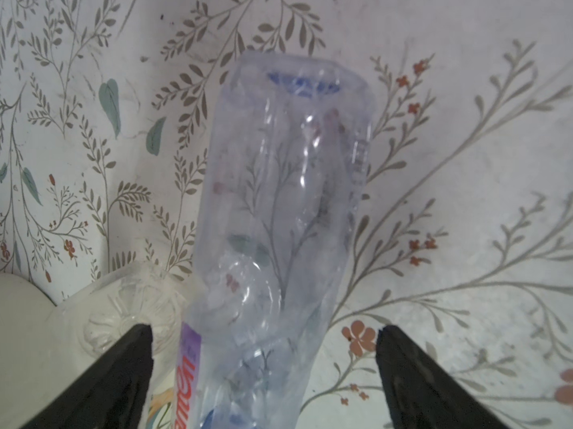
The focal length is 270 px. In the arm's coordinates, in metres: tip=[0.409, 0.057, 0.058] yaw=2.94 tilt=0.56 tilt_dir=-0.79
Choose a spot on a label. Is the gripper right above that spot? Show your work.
Label: pixel (187, 366)
Going straight down, the gripper lands at: (304, 285)
Error right in the image: about -0.025 m
Error up in the image: about -0.010 m
Image right, in the arm's axes = (cos(yaw), sin(yaw)) = (cos(2.94), sin(2.94)) = (-0.980, 0.200)
Image up, in the arm's axes = (-sin(yaw), cos(yaw)) = (-0.200, -0.980)
Move = error right * image right + error up * image up = -0.025 * (-0.980, 0.200) + (-0.010) * (-0.200, -0.980) = (0.027, 0.005) m
Goal = tip + move = (0.409, 0.057) + (0.027, 0.005) = (0.436, 0.062) m
Length of the move = sqrt(0.027^2 + 0.005^2) = 0.027 m
Lined up (within 0.02 m)? 0.027 >= 0.02, so no
